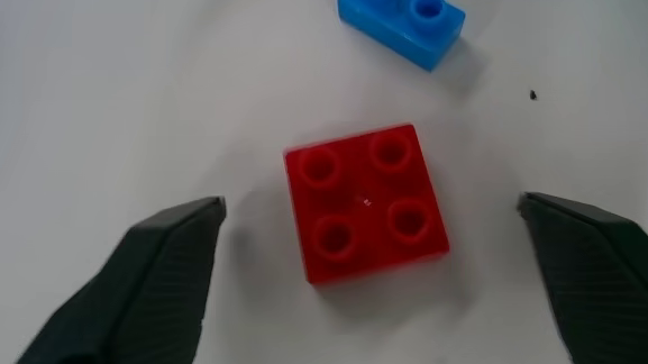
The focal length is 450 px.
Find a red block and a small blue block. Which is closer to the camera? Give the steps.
Red block: at (367, 217), depth ~ 10.1 cm
Small blue block: at (408, 18), depth ~ 12.8 cm
Depths: 10.1 < 12.8
Answer: red block
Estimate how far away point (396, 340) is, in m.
0.106
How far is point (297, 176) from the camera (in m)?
0.106
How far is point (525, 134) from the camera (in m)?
0.123
